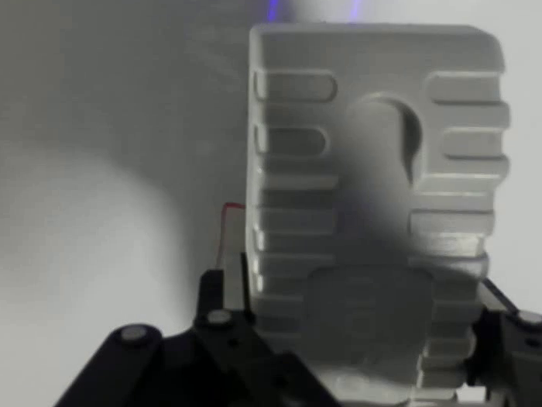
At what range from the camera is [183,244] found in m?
0.22

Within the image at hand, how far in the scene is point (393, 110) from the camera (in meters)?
0.12

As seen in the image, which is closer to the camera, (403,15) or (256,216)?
(256,216)

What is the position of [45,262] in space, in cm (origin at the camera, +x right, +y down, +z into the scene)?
(-9.0, 2.3, 21.9)

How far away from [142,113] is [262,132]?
0.341 feet

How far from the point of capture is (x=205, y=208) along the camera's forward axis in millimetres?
221

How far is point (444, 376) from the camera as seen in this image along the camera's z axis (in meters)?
0.14

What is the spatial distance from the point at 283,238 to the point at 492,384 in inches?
2.38

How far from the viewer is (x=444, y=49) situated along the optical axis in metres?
0.12

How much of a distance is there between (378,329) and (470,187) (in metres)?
0.04

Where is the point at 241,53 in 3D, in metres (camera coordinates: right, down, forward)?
(-0.011, -0.056, 0.211)

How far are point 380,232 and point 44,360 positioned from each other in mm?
164

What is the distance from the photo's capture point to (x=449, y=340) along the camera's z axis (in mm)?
134

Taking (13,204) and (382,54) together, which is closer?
(382,54)

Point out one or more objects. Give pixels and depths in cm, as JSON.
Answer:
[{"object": "grey ribbed whiteboard eraser", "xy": [376, 214], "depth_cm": 12.6}]

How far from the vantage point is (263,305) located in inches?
5.12

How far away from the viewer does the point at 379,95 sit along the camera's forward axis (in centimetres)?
12.0

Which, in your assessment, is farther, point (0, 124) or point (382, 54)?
point (0, 124)
